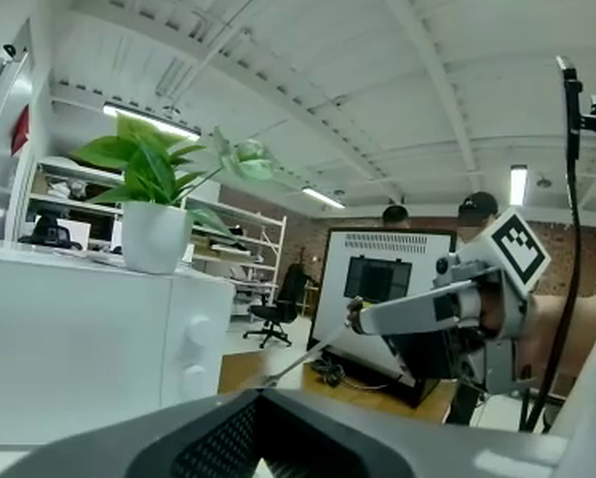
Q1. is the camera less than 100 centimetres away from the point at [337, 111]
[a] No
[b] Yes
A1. a

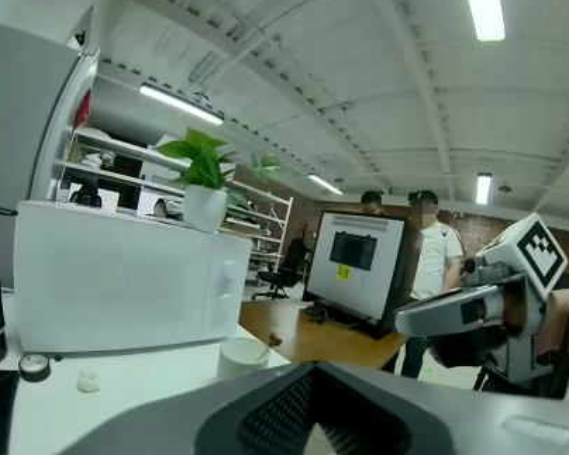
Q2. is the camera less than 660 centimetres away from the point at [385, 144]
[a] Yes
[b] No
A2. a

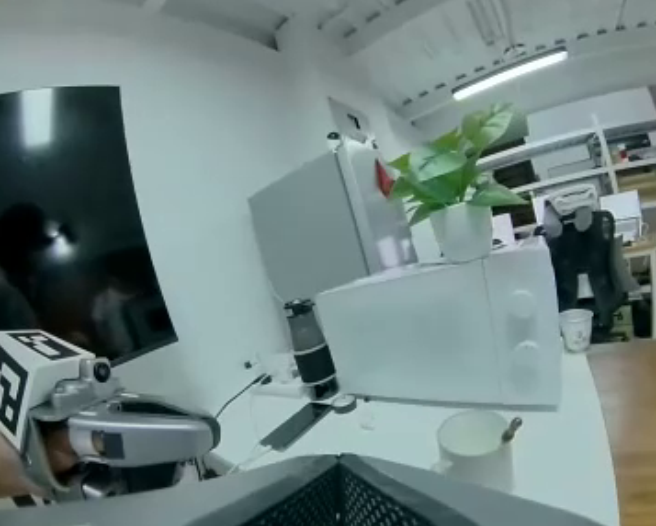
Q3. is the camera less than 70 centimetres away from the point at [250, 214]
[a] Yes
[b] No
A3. b

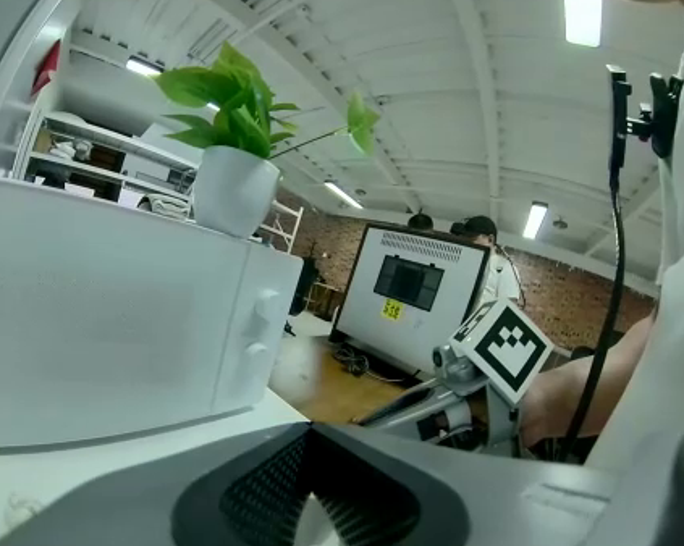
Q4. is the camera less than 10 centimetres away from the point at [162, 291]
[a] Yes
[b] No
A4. b

